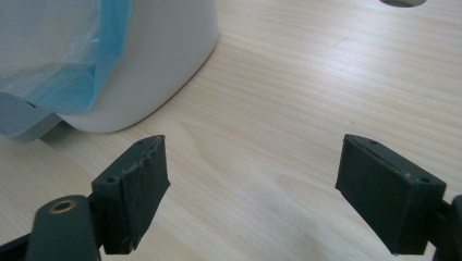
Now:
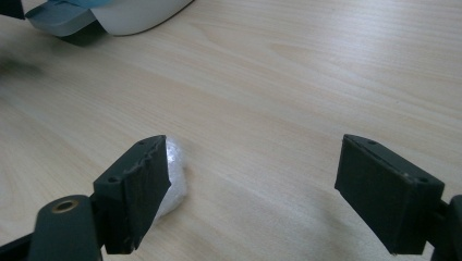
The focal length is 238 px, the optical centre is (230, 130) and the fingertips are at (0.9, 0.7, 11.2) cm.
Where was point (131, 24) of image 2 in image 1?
[104, 127]
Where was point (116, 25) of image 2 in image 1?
[88, 127]
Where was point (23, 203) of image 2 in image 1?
out of view
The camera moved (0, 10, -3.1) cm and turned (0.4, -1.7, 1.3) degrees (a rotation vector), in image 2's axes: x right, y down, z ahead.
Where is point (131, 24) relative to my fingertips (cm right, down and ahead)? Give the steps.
Same point in image 1: (104, 127)
Lens distortion: small
Corrected for the turn = (104, 127) rotated by (-0.4, 1.7, -1.3) degrees = (113, 131)
Parallax in y = 131 − 24 = 107 px
Pixels from centre = 131 − 130 = 1 px
Depth = (focal length × move down − pixels from centre × move ahead) ÷ parallax = (238 × 10 − 1 × (-3.1)) ÷ 107 = (2380 − (-3.1)) ÷ 107 = 2383.1 ÷ 107 = 22.3 cm
Right of the camera ≈ -9.4 cm
Down from the camera ≈ -10.0 cm
Offset = (right, down, depth) − fingertips = (-9.4, -10.0, 22.3) − (0.9, 0.7, 11.2) = (-10.3, -10.7, 11.1) cm
Between the fingers? no
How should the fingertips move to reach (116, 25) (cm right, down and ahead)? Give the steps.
Same point in image 1: (88, 127)
Lens distortion: small
Corrected for the turn = (88, 127) rotated by (-0.4, 1.7, -1.3) degrees = (97, 132)
Parallax in y = 132 − 25 = 107 px
Pixels from centre = 132 − 130 = 2 px
Depth = (focal length × move down − pixels from centre × move ahead) ÷ parallax = (238 × 10 − 2 × (-3.1)) ÷ 107 = (2380 − (-6.2)) ÷ 107 = 2386.2 ÷ 107 = 22.3 cm
Right of the camera ≈ -10.9 cm
Down from the camera ≈ -9.9 cm
Offset = (right, down, depth) − fingertips = (-10.9, -9.9, 22.3) − (0.9, 0.7, 11.2) = (-11.8, -10.6, 11.1) cm
Between the fingers? no
